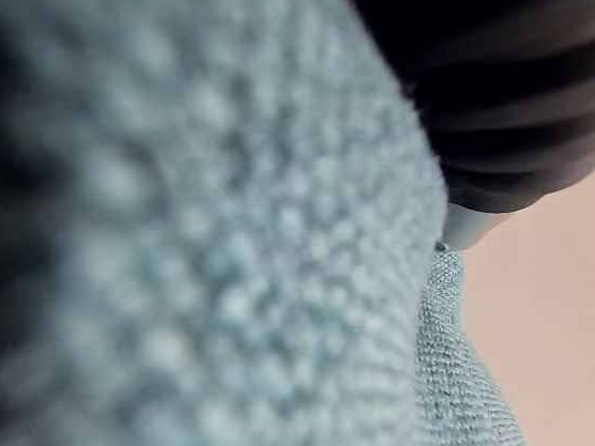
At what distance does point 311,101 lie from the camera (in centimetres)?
3.8

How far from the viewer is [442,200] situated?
0.061 meters

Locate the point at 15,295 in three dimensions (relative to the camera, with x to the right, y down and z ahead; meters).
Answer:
(-0.046, 0.012, 0.057)

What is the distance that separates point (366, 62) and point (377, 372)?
0.042 metres

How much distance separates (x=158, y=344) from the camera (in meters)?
0.030

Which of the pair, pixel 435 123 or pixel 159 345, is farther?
pixel 435 123

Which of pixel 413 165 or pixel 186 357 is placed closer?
pixel 186 357

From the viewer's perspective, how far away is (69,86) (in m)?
0.045

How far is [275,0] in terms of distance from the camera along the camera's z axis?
0.036 m

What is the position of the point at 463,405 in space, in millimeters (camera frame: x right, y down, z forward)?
(43, 47, 81)

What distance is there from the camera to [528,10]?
0.044 m

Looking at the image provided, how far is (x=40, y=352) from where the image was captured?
0.039m

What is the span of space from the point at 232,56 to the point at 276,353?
3.0 cm

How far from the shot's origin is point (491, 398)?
10.7 cm

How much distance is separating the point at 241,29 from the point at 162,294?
27 millimetres

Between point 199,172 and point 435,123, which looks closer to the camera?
point 199,172

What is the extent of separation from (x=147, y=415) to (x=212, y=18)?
1.47 inches

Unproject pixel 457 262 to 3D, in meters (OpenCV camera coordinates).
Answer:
(0.067, 0.017, 0.132)

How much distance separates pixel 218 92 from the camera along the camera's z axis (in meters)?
0.033
